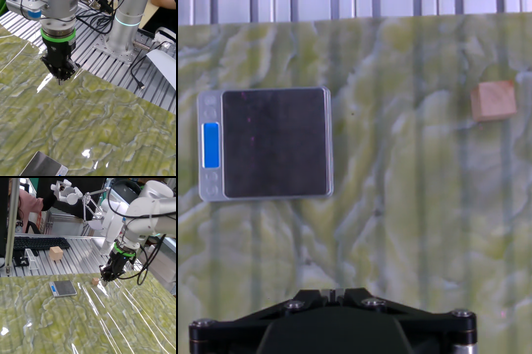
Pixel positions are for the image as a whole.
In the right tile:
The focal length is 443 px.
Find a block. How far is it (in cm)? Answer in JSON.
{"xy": [493, 101], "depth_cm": 39.8}
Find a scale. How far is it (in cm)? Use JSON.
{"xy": [266, 144], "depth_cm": 41.9}
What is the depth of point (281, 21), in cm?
44.1
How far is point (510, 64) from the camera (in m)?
0.429
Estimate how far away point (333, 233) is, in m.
0.429
